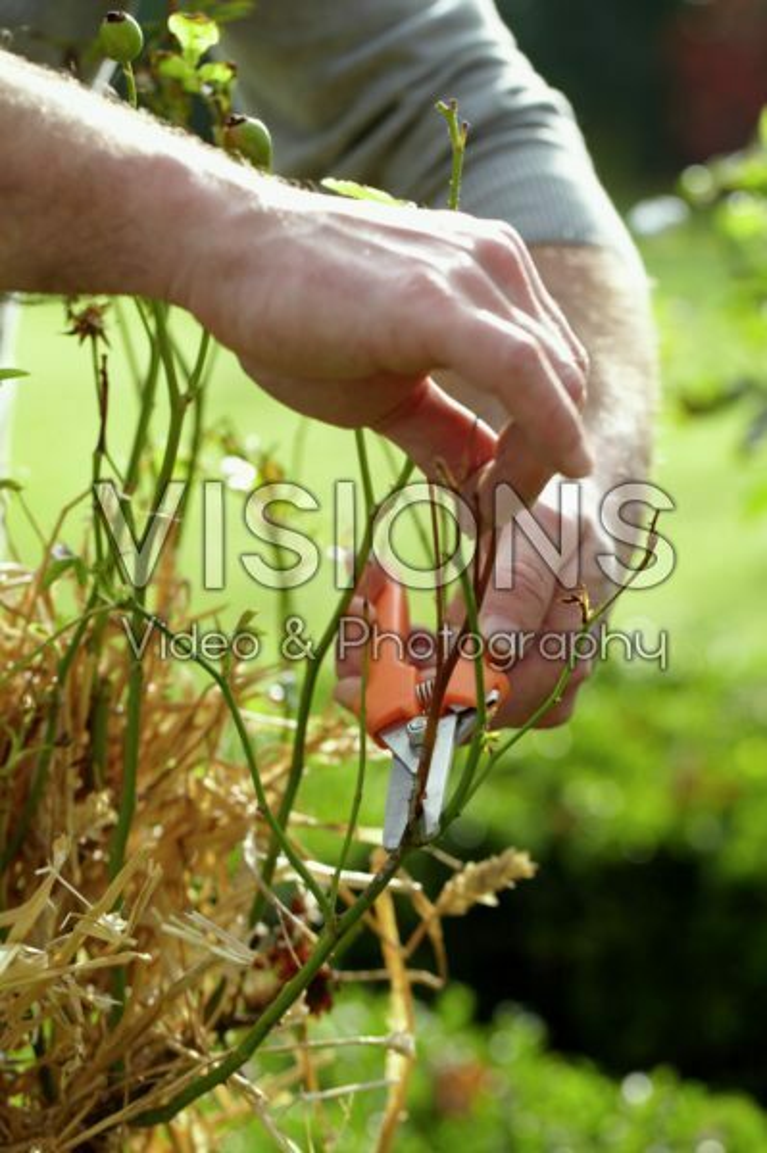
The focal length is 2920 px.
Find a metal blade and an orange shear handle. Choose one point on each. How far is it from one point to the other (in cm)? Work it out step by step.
Metal blade: at (439, 773), depth ≈ 132.5 cm
Orange shear handle: at (391, 663), depth ≈ 141.4 cm
Offset in the image plane ≈ 5.2 cm
Depth offset = 141.4 − 132.5 = 8.9 cm
Straight-line distance = √(offset in the image plane² + depth offset²) = √(5.2² + 8.9²) = 10.3 cm
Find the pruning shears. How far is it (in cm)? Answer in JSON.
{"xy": [412, 715], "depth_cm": 137.5}
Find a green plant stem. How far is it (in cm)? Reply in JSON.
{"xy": [308, 711], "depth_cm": 134.5}
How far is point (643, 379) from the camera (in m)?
1.70
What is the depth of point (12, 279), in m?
1.26
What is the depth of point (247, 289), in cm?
119.1
